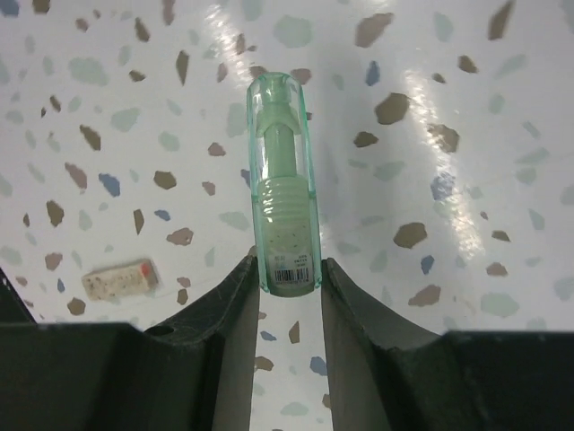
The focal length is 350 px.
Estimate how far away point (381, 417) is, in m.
0.048
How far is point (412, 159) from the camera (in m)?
0.191
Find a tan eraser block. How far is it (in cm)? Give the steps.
Pixel: (134, 278)
Edges: (116, 267), (123, 296)
Span in the image = √((123 - 116)² + (296 - 267)²) = 30 px
Actual span ≈ 2.1 cm
Depth = focal length × actual span / span in the image = 350 × 2.1 / 30 = 24.5 cm
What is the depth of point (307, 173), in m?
0.135
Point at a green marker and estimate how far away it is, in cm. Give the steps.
Pixel: (283, 197)
Edges: (272, 72), (292, 296)
Span in the image = √((292 - 272)² + (296 - 72)²) = 225 px
Actual span ≈ 8.4 cm
Depth = focal length × actual span / span in the image = 350 × 8.4 / 225 = 13.1 cm
